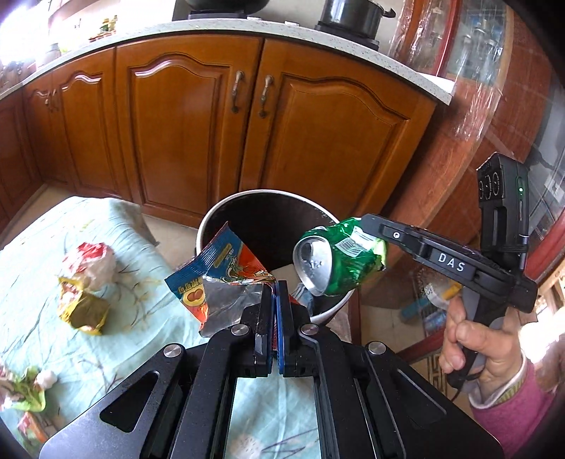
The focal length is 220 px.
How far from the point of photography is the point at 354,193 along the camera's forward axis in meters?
0.613

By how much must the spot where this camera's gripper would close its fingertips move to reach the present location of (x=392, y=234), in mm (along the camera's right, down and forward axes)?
(102, -32, 34)

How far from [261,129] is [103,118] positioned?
56.9 centimetres

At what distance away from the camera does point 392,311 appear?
2.607 feet

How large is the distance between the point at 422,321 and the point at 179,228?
105.9 cm

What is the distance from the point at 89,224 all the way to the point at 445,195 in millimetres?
734

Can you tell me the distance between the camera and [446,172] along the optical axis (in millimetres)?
415

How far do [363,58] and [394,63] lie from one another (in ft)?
0.233

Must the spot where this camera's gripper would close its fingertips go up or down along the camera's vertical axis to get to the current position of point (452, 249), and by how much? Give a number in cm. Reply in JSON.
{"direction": "up", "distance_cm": 2.4}

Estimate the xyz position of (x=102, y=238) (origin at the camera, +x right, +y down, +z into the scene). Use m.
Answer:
(-0.228, 0.009, 0.229)

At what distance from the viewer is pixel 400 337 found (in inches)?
27.84

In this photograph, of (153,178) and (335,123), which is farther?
(153,178)

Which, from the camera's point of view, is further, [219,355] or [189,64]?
[189,64]

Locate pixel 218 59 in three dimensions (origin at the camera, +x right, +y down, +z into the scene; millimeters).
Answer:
(-128, -410, 389)

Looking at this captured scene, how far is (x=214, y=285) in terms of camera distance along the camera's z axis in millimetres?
118

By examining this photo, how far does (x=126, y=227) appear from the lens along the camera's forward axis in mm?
254

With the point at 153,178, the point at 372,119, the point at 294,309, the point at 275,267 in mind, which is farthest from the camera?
the point at 153,178

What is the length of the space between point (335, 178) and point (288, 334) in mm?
575

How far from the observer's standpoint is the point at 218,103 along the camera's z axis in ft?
1.570

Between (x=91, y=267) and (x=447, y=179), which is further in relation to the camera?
(x=447, y=179)

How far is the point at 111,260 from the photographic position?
0.191 meters

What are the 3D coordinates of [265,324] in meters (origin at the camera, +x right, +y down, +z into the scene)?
(-0.003, 0.037, 0.082)

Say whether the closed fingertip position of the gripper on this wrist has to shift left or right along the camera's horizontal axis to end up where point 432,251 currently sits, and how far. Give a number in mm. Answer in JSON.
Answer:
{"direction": "right", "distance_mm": 107}

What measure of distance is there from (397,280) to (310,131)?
1.886 feet

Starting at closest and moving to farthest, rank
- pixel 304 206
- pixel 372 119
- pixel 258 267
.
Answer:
pixel 258 267 < pixel 304 206 < pixel 372 119

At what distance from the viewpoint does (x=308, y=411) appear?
0.505 feet

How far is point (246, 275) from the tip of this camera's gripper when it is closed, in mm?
19
